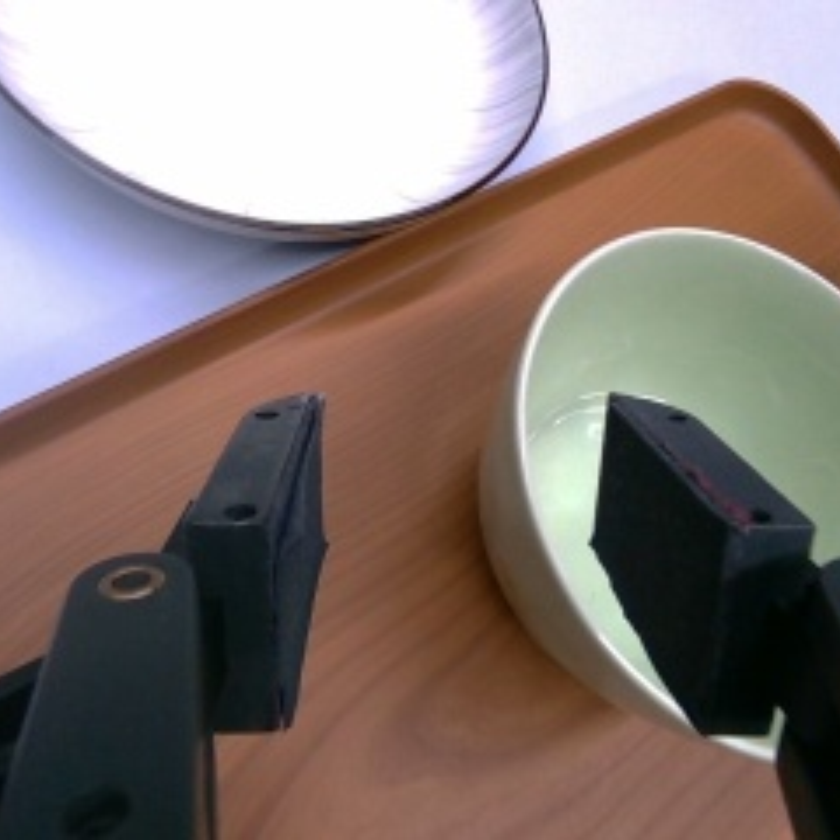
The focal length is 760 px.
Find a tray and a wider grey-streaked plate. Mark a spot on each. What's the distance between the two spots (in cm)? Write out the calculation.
Tray: pixel (453, 743), depth ≈ 19.1 cm
Wider grey-streaked plate: pixel (288, 117), depth ≈ 24.1 cm
Offset across the image ≈ 18.4 cm
Depth offset = 24.1 − 19.1 = 5.0 cm
Distance = √(offset across the image² + depth offset²) = √(18.4² + 5.0²) = 19.1 cm
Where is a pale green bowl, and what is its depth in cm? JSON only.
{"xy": [691, 320], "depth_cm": 21.2}
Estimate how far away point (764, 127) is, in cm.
31.4
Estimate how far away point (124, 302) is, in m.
0.209
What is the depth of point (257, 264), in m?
0.225
